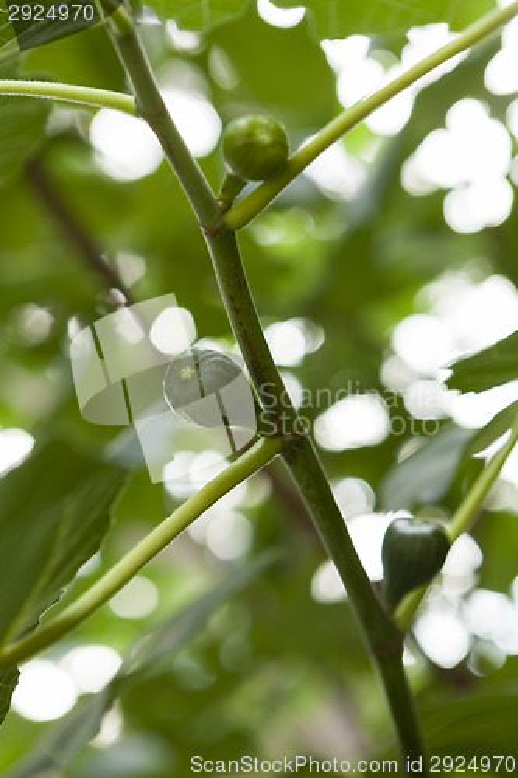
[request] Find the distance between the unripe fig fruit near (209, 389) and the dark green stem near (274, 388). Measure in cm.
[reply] 2.1 cm
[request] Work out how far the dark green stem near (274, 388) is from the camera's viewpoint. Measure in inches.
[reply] 15.3 in
